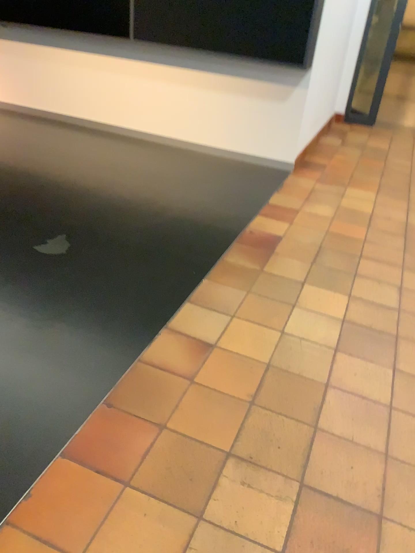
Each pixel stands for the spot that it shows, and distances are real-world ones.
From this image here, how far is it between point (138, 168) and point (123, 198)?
687mm

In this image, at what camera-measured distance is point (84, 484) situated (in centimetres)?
141

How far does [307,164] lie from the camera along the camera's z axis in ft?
14.2

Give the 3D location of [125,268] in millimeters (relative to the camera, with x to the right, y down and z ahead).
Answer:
(-446, -14, 2510)

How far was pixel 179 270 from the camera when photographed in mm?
2539

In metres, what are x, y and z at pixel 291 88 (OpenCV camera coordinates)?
(0.72, -1.54, 3.86)

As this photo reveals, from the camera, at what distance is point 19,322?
2.05 metres

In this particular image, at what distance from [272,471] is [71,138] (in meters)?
3.95

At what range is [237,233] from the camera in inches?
117

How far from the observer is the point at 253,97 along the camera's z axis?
404 cm

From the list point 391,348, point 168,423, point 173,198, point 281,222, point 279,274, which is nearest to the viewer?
point 168,423

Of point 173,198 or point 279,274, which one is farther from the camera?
point 173,198

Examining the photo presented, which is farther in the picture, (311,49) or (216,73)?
(216,73)

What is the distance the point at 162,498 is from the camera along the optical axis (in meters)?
1.39

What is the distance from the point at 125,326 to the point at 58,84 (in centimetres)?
367

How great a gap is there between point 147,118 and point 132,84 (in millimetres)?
344

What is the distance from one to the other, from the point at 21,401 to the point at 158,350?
0.57 metres

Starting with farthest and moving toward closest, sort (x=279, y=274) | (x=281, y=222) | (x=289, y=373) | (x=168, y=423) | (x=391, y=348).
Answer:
(x=281, y=222) → (x=279, y=274) → (x=391, y=348) → (x=289, y=373) → (x=168, y=423)

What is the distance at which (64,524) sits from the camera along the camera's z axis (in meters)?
1.30

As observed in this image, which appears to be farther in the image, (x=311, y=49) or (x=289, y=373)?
(x=311, y=49)

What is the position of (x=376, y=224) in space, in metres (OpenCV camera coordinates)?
(1.21, -0.33, 3.28)

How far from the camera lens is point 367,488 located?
4.90 feet

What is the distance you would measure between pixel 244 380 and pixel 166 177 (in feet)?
7.57
